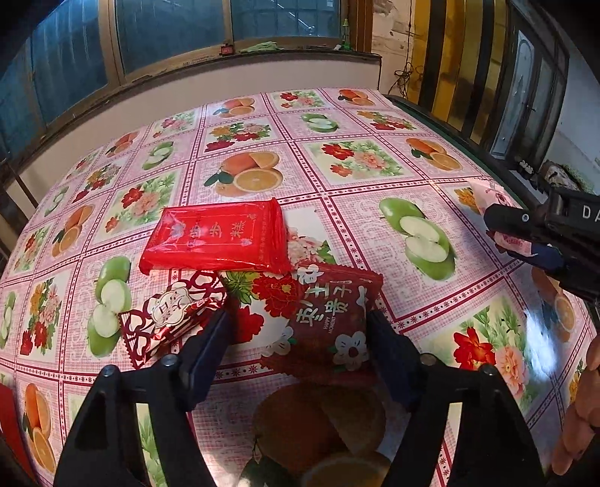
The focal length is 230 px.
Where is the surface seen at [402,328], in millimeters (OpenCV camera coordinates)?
(59, 43, 117)

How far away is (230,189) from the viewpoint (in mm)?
198

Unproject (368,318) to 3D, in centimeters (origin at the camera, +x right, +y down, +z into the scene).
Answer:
(3.3, 3.1, 10.1)

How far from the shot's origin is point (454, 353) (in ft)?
0.338

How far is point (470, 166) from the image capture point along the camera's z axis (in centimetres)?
24.0

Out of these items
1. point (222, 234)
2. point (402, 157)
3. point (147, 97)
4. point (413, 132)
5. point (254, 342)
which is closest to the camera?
point (254, 342)

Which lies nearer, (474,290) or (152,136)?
(474,290)

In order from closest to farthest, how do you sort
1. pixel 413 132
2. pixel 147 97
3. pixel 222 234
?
1. pixel 222 234
2. pixel 413 132
3. pixel 147 97

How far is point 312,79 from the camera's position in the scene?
0.908m

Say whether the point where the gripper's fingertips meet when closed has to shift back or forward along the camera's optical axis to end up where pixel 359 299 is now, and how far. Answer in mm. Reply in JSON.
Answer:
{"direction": "back", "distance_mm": 23}

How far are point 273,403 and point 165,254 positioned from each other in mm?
111

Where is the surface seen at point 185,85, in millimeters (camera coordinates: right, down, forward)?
(-521, -771, 762)

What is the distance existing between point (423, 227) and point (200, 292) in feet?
0.550

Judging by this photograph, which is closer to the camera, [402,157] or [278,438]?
[278,438]

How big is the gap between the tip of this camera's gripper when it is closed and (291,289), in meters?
0.014

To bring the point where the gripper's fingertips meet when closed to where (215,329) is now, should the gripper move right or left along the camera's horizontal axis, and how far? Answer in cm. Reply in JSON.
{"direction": "left", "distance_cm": 3.6}

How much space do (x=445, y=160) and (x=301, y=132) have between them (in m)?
0.197

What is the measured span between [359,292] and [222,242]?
0.085 metres

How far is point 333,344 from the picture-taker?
91 millimetres

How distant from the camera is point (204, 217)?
14.9 centimetres

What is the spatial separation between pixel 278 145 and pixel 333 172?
85 mm

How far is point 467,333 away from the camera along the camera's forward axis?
109mm

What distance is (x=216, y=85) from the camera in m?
0.814

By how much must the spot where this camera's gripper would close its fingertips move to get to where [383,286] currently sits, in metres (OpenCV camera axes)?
(0.052, -0.014, 0.004)

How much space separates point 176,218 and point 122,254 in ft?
0.218

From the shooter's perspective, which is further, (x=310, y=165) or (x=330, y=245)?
(x=310, y=165)

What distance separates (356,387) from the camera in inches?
3.88
